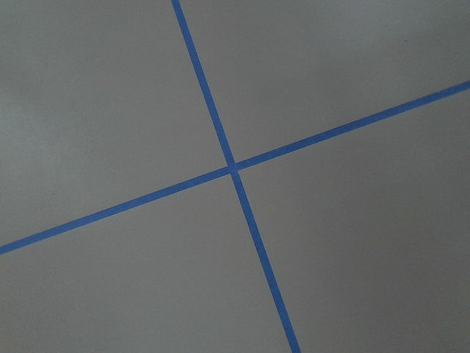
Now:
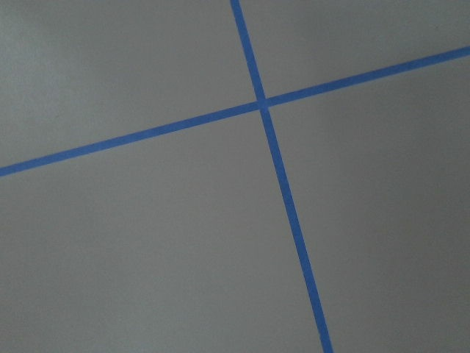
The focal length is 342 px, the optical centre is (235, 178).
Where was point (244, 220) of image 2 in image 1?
[224, 275]
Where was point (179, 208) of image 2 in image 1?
[165, 268]
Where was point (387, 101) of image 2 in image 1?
[342, 156]
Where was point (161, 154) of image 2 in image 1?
[147, 221]
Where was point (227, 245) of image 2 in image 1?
[211, 300]
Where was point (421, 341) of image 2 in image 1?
out of view
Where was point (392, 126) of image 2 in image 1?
[349, 178]
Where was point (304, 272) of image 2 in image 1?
[283, 319]
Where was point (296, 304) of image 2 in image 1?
out of view
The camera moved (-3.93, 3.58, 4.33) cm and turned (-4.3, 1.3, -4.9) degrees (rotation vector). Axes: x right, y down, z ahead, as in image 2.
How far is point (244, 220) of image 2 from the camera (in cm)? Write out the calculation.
Same point in image 1: (224, 275)
Lens distortion: small
With the camera's turn undone = (224, 275) rotated by (4.3, -1.3, 4.9) degrees = (209, 246)
Shift in x = 209 - 244 = -35 px
Pixels from centre = 209 - 235 = -26 px
Depth = (focal length · move right - pixels from centre · move ahead) / shift = (342 · (-3.93) - (-26) · 4.33) / (-35) = (-1344.06 - (-112.58)) / (-35) = -1231.48 / (-35) = 35.2 cm
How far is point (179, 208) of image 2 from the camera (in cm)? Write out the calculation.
Same point in image 1: (165, 268)
Lens distortion: small
With the camera's turn undone = (165, 268) rotated by (4.3, -1.3, 4.9) degrees = (152, 235)
Shift in x = 152 - 179 = -27 px
Pixels from centre = 152 - 235 = -83 px
Depth = (focal length · move right - pixels from centre · move ahead) / shift = (342 · (-3.93) - (-83) · 4.33) / (-27) = (-1344.06 - (-359.39)) / (-27) = -984.67 / (-27) = 36.5 cm
